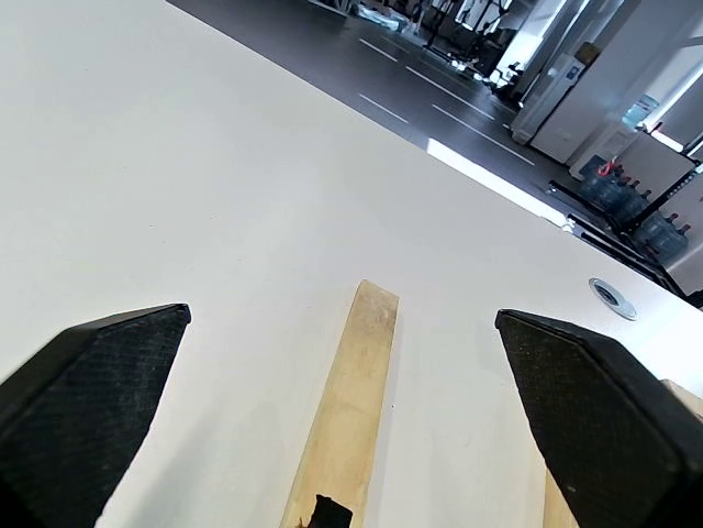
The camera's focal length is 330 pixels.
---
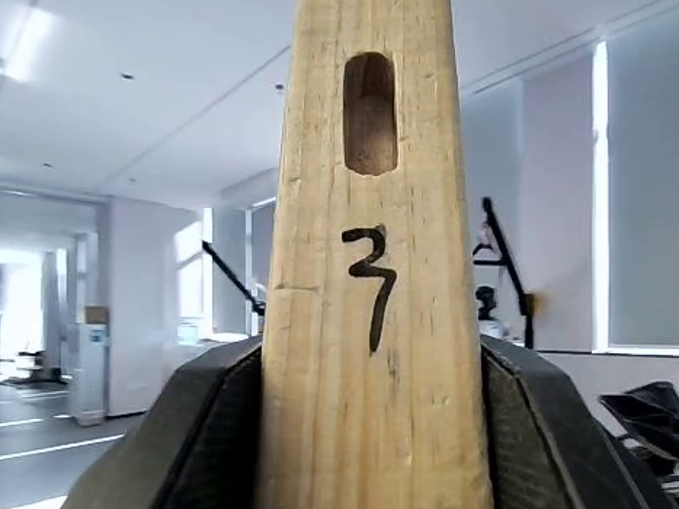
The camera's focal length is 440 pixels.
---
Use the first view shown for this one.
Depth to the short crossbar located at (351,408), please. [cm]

The depth is 13.9 cm.

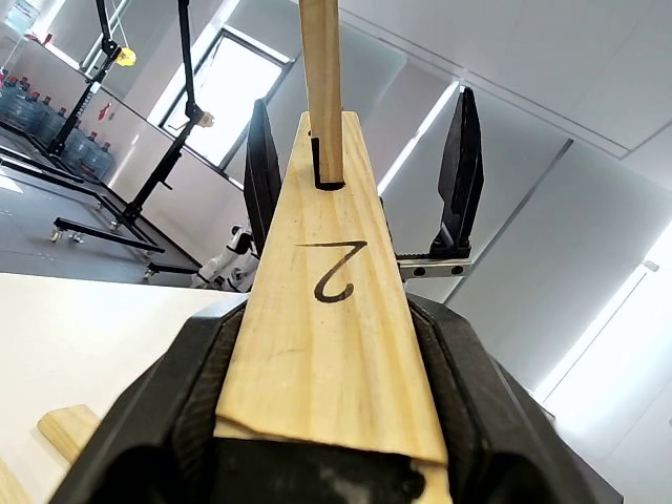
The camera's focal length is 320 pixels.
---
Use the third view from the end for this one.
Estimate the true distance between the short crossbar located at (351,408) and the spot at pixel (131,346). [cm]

They're about 9.0 cm apart.

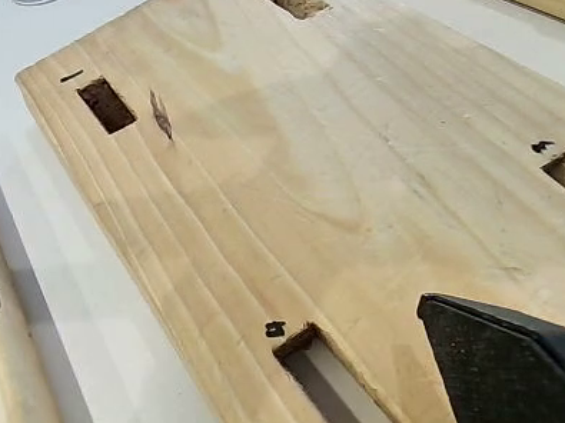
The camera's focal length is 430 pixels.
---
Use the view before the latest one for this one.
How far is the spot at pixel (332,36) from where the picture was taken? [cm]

Looks like 10.3 cm.

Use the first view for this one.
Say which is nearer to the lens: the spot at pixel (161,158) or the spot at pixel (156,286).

The spot at pixel (156,286) sits closer.

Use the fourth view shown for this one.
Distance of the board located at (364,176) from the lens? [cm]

Looks like 14.2 cm.

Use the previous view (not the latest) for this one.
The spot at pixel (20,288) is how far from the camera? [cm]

I'd estimate 42.5 cm.

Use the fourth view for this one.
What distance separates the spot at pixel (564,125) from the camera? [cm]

14.8 cm or so.

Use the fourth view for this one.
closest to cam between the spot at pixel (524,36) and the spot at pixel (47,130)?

The spot at pixel (47,130) is closest.

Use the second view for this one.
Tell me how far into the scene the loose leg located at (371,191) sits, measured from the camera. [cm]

It's about 9.0 cm away.

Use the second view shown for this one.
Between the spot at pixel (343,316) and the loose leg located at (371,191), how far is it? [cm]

Around 2.7 cm, point to point.

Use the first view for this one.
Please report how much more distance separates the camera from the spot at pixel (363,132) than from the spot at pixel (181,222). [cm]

by 21.1 cm

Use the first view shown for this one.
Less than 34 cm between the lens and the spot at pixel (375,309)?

yes

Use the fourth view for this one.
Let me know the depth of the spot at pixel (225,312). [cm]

The camera is 11.7 cm from the spot at pixel (225,312).

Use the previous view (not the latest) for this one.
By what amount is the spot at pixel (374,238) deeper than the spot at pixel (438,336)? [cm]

It's 3.6 cm farther away.

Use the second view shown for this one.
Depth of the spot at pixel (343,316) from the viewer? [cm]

Looks like 7.9 cm.

